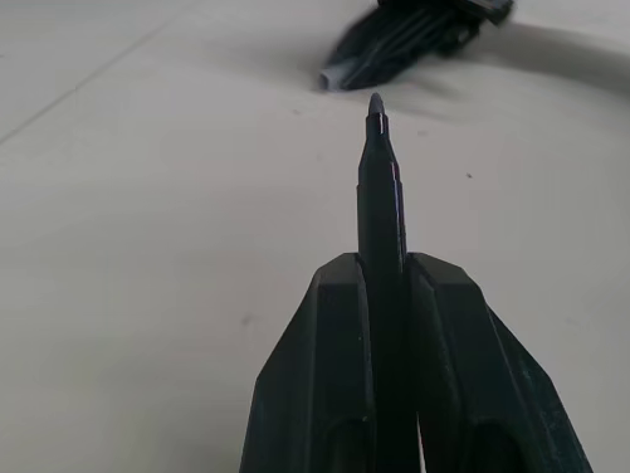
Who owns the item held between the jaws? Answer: Can't tell from the photo.
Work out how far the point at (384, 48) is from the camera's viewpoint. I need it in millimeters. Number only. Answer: 276
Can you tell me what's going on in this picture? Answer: A dark gripper holds a slim, dark, pen-like object with a tapered tip over a pale surface, with another blurry dark object near the top edge.
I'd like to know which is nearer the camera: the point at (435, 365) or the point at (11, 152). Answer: point at (435, 365)
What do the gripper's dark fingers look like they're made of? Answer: Probably black plastic.
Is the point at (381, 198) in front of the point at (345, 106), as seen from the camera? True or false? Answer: true
